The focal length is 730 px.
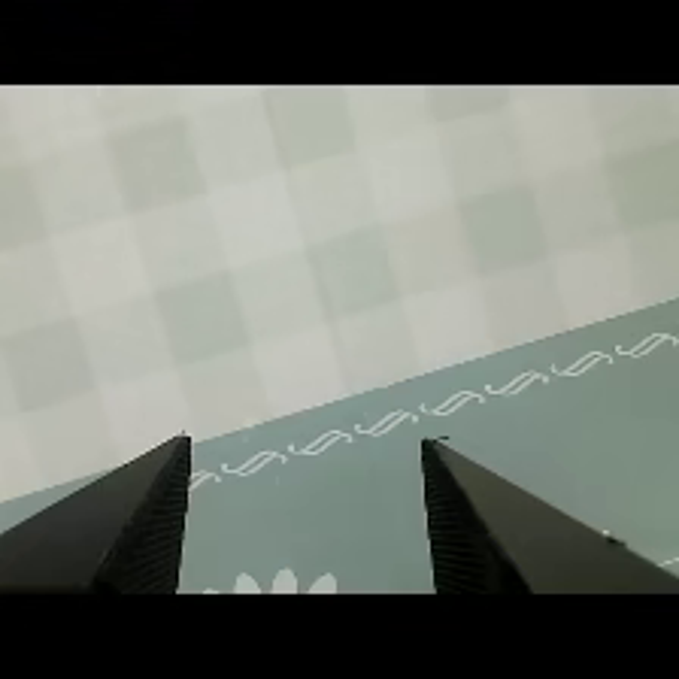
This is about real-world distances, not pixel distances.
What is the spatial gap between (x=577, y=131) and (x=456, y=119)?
0.203ft

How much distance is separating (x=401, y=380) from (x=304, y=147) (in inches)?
4.95

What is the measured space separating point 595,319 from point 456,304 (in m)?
0.073

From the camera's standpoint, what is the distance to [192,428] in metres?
0.365

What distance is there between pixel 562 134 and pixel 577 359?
0.113 metres

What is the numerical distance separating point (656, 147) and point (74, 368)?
1.023 feet

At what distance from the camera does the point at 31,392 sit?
359mm

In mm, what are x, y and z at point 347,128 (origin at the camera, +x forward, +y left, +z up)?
(359, -15, 110)

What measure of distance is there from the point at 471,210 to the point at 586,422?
0.124 m

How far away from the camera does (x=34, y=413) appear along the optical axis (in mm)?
360

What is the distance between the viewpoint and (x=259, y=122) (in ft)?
1.167

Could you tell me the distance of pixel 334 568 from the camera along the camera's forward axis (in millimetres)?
373

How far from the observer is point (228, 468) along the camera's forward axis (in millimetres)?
367

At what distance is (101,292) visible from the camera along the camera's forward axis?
357 millimetres

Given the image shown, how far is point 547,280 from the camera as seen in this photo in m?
0.369

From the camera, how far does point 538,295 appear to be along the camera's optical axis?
37.0 cm

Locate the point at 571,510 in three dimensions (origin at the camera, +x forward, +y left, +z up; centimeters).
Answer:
(37.8, -13.3, -8.3)

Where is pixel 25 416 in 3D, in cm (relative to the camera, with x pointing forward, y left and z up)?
(35.9, 14.3, -3.2)
